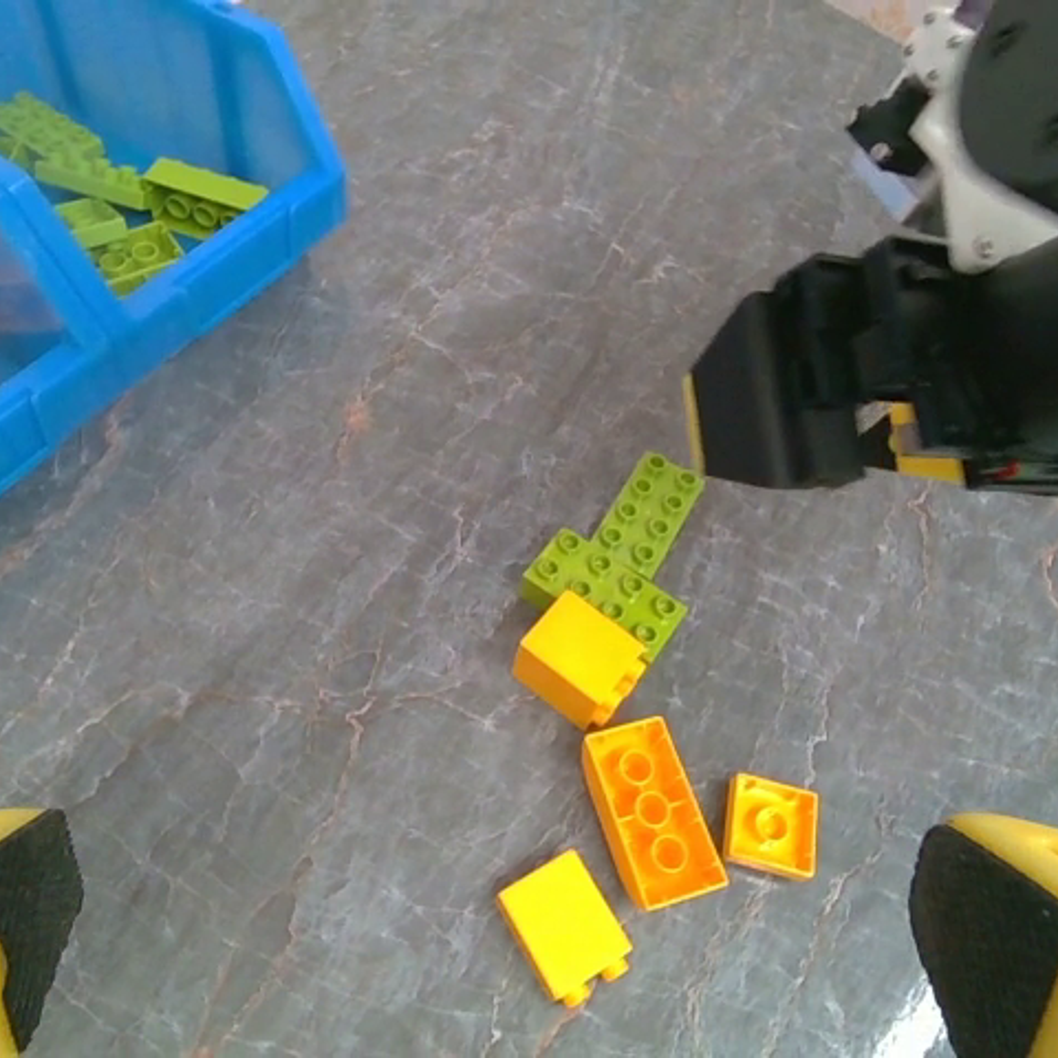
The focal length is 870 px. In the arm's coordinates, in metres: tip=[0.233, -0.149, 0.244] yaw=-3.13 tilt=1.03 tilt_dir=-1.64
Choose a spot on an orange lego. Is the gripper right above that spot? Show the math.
Orange lego: pixel (644, 803)
Where the gripper would land: (412, 1015)
Error right in the image ~ 0.082 m
Error up in the image ~ 0.069 m
Image right, in the arm's axes = (cos(yaw), sin(yaw)) = (cos(-3.13), sin(-3.13)) = (-1.000, -0.012)
Image up, in the arm's axes = (-sin(yaw), cos(yaw)) = (0.012, -1.000)
Move = error right * image right + error up * image up = 0.082 * (-1.000, -0.012) + 0.069 * (0.012, -1.000) = (-0.081, -0.070) m
New position = tip + move = (0.233, -0.149) + (-0.081, -0.070) = (0.152, -0.219) m
Length of the move = sqrt((-0.081)**2 + (-0.070)**2) = 0.107 m
Lined up (within 0.02 m)? 0.107 >= 0.02, so no
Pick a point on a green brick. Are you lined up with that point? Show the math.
Green brick: pixel (644, 519)
Where the gripper would land: (412, 1015)
Error right in the image ~ 0.096 m
Error up in the image ~ 0.199 m
Image right, in the arm's axes = (cos(yaw), sin(yaw)) = (cos(-3.13), sin(-3.13)) = (-1.000, -0.012)
Image up, in the arm's axes = (-sin(yaw), cos(yaw)) = (0.012, -1.000)
Move = error right * image right + error up * image up = 0.096 * (-1.000, -0.012) + 0.199 * (0.012, -1.000) = (-0.094, -0.200) m
New position = tip + move = (0.233, -0.149) + (-0.094, -0.200) = (0.139, -0.349) m
Length of the move = sqrt((-0.094)**2 + (-0.200)**2) = 0.221 m
Lined up (within 0.02 m)? 0.221 >= 0.02, so no
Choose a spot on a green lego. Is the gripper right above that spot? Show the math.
Green lego: pixel (195, 199)
Where the gripper would land: (412, 1015)
Error right in the image ~ -0.133 m
Error up in the image ~ 0.373 m
Image right, in the arm's axes = (cos(yaw), sin(yaw)) = (cos(-3.13), sin(-3.13)) = (-1.000, -0.012)
Image up, in the arm's axes = (-sin(yaw), cos(yaw)) = (0.012, -1.000)
Move = error right * image right + error up * image up = -0.133 * (-1.000, -0.012) + 0.373 * (0.012, -1.000) = (0.137, -0.371) m
New position = tip + move = (0.233, -0.149) + (0.137, -0.371) = (0.370, -0.520) m
Length of the move = sqrt(0.137**2 + (-0.371)**2) = 0.395 m
Lined up (within 0.02 m)? 0.395 >= 0.02, so no
